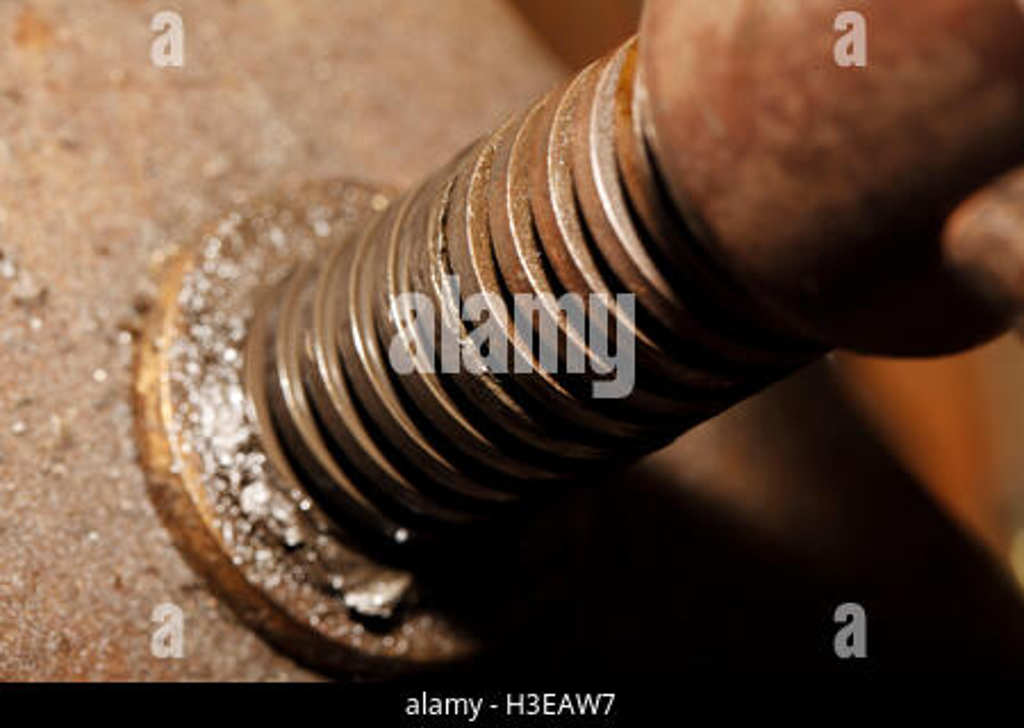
the helical screw thread - width (cm): 4.9
the helical screw thread depth (from camera) (cm): 25.8
